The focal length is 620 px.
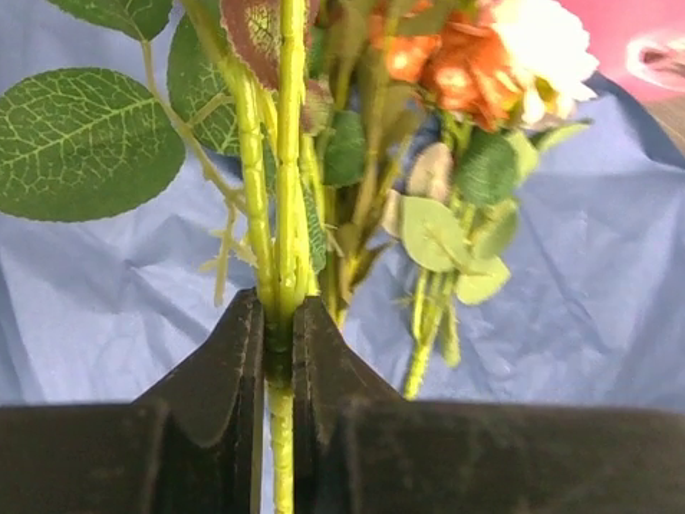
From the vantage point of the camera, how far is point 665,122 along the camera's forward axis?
0.479 m

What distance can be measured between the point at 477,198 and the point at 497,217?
0.020 meters

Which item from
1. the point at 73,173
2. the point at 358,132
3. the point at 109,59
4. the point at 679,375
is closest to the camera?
the point at 73,173

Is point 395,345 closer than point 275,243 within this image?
No

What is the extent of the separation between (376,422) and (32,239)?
218 mm

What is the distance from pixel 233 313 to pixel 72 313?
13.2 cm

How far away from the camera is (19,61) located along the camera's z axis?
210mm

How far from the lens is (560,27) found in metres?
0.311

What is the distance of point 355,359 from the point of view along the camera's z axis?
0.338ft

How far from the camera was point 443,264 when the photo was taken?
320 mm

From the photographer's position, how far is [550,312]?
369 mm

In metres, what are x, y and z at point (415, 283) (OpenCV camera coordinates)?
(0.037, 0.013, 0.324)

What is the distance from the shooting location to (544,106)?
1.051ft

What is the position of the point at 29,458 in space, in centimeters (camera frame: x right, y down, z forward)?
(-1.6, 1.1, 3.1)

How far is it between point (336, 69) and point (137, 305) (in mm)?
132

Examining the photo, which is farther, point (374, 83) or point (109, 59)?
point (374, 83)

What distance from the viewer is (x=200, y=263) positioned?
263mm

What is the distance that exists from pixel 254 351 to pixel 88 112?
5.9 cm

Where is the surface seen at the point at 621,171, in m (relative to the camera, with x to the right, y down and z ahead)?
(0.160, -0.050, 0.371)

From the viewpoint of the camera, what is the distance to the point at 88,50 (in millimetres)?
225

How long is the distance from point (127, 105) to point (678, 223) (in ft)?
1.143

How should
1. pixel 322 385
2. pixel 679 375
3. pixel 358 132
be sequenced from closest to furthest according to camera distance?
pixel 322 385 < pixel 358 132 < pixel 679 375

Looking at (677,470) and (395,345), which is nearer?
(677,470)
